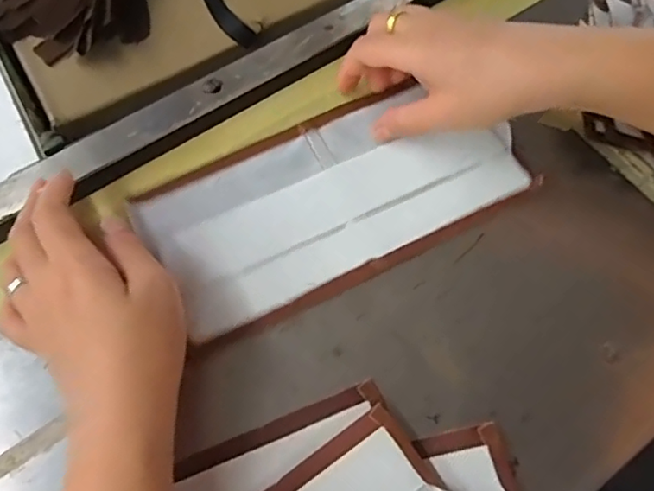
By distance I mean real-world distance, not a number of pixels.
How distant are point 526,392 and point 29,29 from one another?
0.54 metres

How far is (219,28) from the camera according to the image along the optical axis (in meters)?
0.56

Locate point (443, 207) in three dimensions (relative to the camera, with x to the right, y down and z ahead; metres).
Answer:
(0.070, -0.023, 0.354)

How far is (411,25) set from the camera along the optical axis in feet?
1.08

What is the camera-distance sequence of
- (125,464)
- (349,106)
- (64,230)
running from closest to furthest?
(125,464) → (64,230) → (349,106)

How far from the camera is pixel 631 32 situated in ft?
0.96

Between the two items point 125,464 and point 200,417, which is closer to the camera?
point 125,464

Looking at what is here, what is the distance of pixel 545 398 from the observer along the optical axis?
31.7 centimetres

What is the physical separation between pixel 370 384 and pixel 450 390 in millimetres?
42

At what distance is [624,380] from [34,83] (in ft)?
1.74

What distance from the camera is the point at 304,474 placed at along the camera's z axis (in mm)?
283

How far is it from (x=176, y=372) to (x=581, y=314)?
0.22m

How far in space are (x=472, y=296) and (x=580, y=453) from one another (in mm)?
91

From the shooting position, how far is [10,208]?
12.36 inches

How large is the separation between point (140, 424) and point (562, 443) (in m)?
0.21

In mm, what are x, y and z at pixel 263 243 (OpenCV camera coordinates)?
(-37, -2, 333)

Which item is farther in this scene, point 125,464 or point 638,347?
point 638,347

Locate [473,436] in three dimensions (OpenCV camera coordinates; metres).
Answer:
(0.071, 0.094, 0.301)

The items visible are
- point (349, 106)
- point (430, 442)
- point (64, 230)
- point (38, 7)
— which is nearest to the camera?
point (64, 230)

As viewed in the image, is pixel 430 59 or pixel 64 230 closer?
pixel 64 230

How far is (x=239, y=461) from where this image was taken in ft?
0.95

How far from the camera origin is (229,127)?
1.171ft

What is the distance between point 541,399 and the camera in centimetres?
31.6
